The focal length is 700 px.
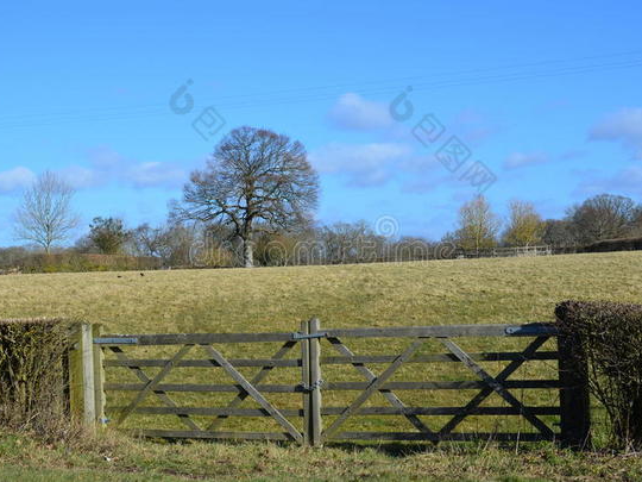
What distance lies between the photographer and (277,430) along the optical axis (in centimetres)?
1176

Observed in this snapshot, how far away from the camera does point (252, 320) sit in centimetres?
2273

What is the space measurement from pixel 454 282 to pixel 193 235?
51.2 meters

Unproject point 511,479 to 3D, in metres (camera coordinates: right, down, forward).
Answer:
(1.87, 2.32, 6.83)

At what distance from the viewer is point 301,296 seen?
25634 mm

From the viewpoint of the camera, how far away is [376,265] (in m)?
35.9

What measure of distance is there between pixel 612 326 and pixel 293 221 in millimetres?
58197

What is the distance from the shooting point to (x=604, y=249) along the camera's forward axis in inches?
2442

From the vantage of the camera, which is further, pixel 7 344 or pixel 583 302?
pixel 7 344

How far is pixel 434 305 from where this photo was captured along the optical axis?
22745 millimetres

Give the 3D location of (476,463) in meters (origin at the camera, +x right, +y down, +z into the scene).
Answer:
(1.66, 2.38, 7.48)

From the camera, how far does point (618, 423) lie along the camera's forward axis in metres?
7.66

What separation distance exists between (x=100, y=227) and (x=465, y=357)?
223 feet

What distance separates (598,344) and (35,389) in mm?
7198

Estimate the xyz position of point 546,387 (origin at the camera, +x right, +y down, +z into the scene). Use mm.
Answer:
(2716, 1763, 8418)

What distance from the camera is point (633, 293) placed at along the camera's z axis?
2285cm

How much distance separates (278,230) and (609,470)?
58964 mm

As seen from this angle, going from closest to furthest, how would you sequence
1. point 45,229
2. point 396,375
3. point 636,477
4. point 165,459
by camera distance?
point 636,477 < point 165,459 < point 396,375 < point 45,229

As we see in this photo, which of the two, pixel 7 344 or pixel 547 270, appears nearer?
pixel 7 344

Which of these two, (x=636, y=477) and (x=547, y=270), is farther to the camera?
(x=547, y=270)

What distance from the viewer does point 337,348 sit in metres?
9.14

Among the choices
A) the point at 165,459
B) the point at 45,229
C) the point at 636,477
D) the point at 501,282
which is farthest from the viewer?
the point at 45,229

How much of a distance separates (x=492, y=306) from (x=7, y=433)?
53.0 feet
